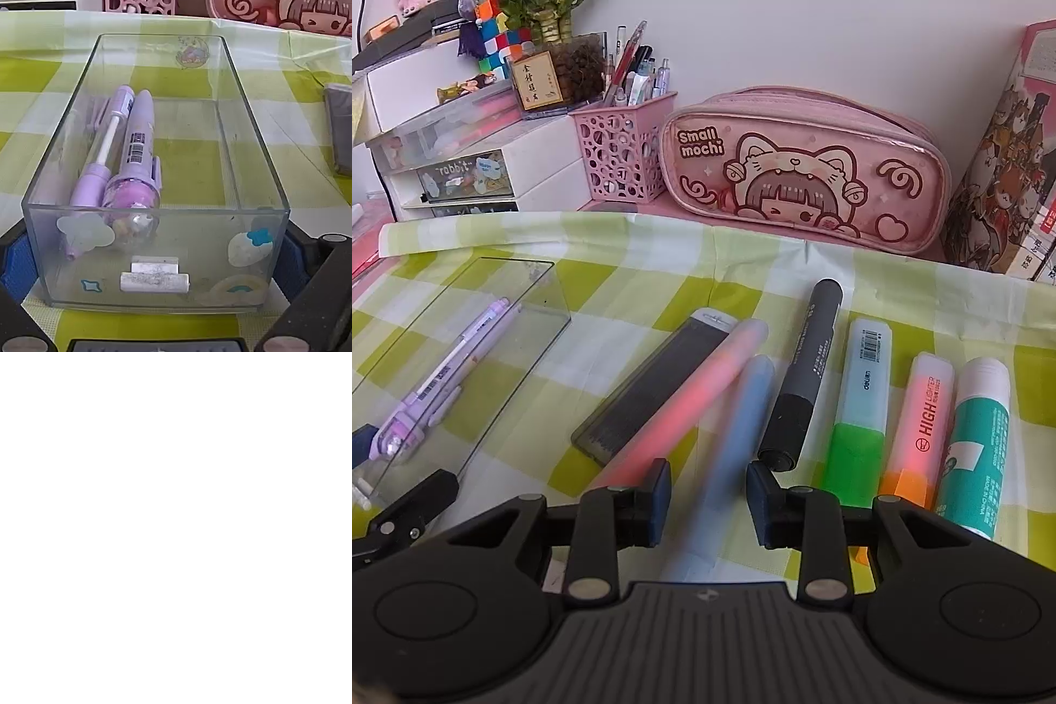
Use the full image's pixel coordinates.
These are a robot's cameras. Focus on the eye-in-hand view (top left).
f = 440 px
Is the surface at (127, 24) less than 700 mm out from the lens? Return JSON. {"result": true}
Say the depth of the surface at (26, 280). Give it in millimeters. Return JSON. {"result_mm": 112}
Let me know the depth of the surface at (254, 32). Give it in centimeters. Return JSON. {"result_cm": 33.3}
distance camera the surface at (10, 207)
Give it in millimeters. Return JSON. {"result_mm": 183}
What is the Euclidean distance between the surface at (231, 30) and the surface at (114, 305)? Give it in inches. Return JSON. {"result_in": 10.2}
